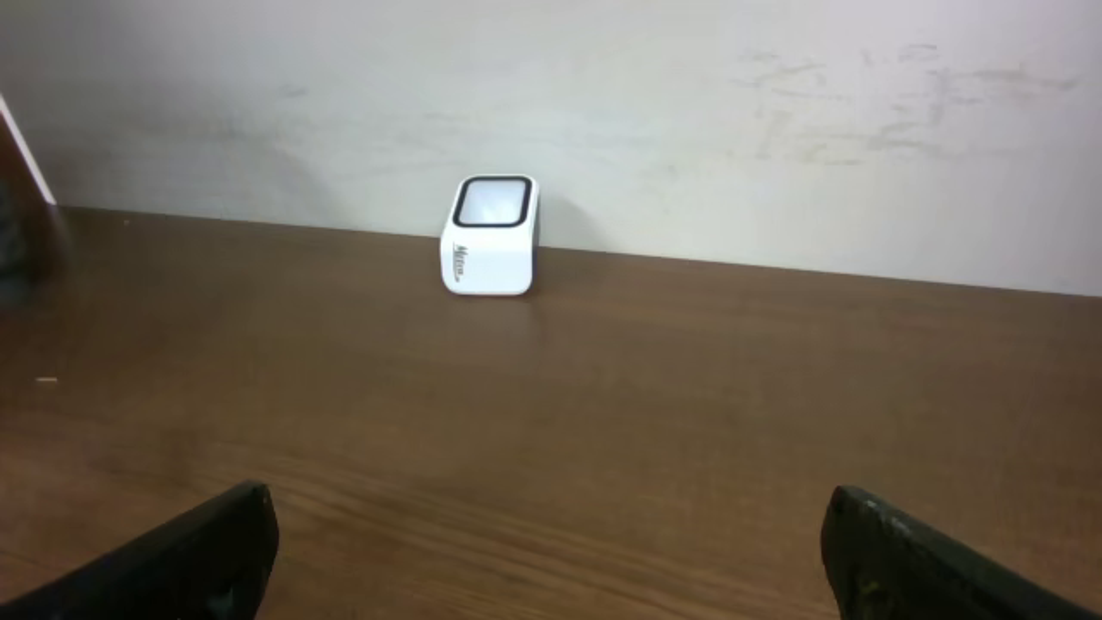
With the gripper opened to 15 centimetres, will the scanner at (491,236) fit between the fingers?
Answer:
Yep.
